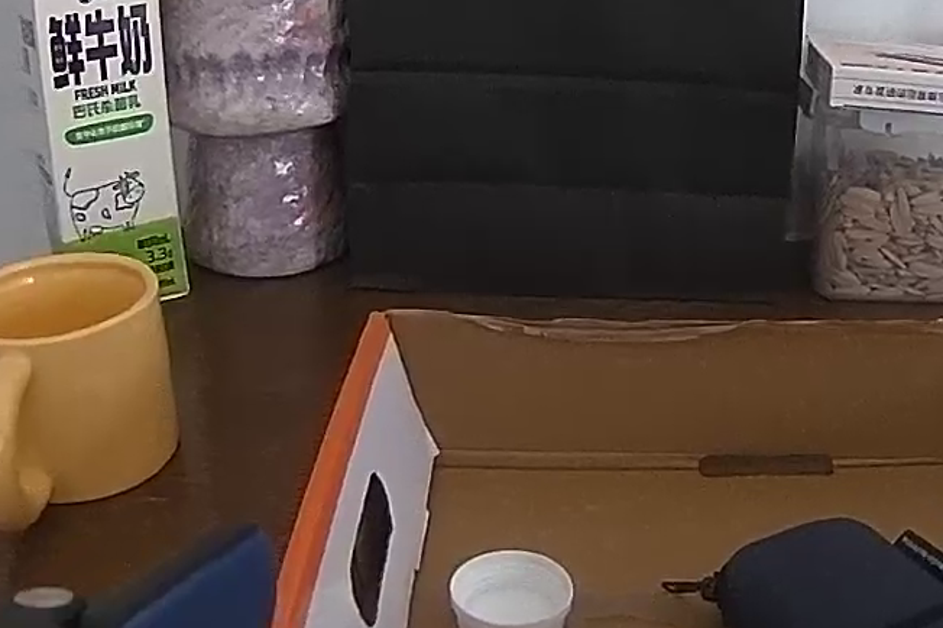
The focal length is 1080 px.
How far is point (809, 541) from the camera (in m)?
0.36
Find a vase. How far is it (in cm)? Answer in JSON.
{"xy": [259, 88], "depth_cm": 58.0}
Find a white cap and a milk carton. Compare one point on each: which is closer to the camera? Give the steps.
White cap: at (509, 602), depth ~ 34.5 cm
Milk carton: at (99, 104), depth ~ 53.2 cm
Depths: 34.5 < 53.2
Answer: white cap
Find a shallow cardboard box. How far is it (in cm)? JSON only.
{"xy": [745, 398], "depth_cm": 44.6}
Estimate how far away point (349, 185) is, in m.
0.61
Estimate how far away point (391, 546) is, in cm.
35.4
